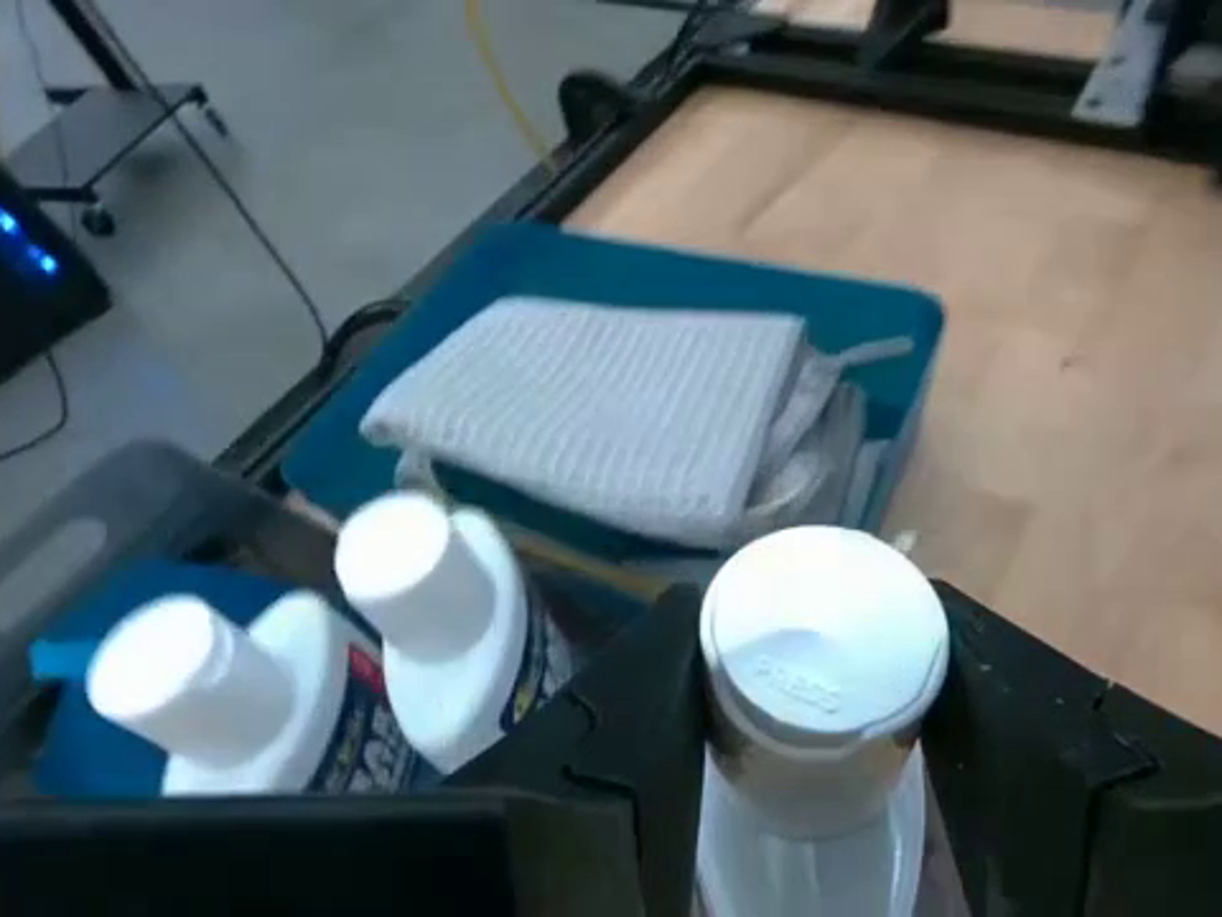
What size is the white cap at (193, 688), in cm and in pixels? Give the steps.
Real size ≈ 3.8 cm
Opposite edges: (115, 629), (267, 745)
Apparent size = √((267 − 115)² + (745 − 629)²) = 191 px
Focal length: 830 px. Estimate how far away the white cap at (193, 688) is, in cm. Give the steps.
Depth = focal length × real size / apparent size = 830 × 3.8 / 191 = 16.5 cm
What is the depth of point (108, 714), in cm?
15.8
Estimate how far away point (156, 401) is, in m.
1.813
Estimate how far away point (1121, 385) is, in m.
0.405
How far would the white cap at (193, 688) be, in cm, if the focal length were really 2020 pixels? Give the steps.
Depth = focal length × real size / apparent size = 2020 × 3.8 / 191 = 40.2 cm
